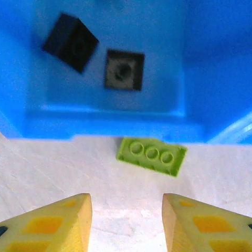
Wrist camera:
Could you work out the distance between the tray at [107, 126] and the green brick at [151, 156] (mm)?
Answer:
74 millimeters
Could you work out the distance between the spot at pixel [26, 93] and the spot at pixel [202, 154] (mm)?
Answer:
177 millimeters
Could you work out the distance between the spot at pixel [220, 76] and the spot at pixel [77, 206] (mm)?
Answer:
121 millimeters
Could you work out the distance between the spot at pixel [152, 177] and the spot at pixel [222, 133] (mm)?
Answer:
98 millimeters
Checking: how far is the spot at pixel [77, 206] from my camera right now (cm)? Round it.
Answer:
8 centimeters
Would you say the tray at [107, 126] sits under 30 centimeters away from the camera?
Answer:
yes
